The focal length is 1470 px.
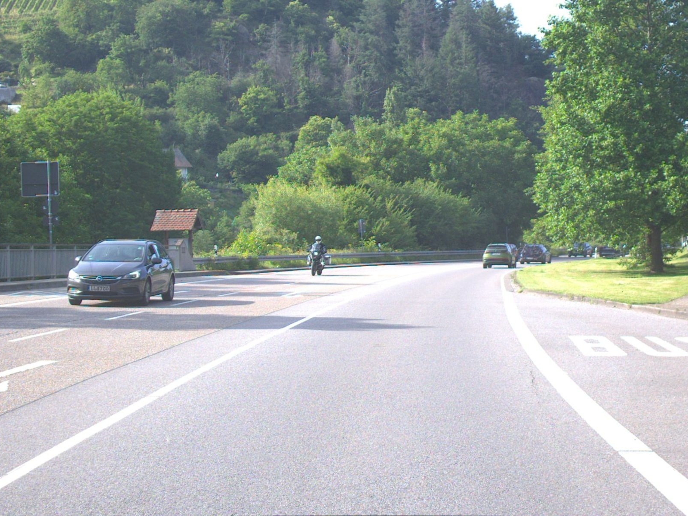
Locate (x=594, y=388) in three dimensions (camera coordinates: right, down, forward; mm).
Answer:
(2657, 1370, 15598)

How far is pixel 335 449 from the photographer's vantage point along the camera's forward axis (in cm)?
1091

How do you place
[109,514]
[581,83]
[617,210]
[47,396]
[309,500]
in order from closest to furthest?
[109,514]
[309,500]
[47,396]
[617,210]
[581,83]

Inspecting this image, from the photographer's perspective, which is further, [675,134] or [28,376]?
[675,134]

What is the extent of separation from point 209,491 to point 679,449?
3.85 m

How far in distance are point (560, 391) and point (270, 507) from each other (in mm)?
7102

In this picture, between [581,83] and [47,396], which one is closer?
[47,396]

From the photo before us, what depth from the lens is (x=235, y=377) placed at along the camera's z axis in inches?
647

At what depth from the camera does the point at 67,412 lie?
13.0m

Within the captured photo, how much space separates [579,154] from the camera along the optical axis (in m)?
62.4

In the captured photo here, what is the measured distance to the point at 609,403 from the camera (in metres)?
14.0

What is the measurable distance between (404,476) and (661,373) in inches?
326

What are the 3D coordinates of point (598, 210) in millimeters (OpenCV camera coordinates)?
(10496, -1969, 60567)

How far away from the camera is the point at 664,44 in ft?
210

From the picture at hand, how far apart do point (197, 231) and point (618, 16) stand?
22107mm

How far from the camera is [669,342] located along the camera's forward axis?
73.8 ft

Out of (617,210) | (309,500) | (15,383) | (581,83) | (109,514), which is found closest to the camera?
(109,514)

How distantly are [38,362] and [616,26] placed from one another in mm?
48433

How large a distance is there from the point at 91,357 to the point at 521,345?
6.40 meters

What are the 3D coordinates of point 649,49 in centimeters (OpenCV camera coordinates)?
(1292, -877, 6213)

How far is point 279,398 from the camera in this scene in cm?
1438

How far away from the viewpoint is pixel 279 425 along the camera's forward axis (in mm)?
12142

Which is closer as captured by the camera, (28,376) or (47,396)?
(47,396)
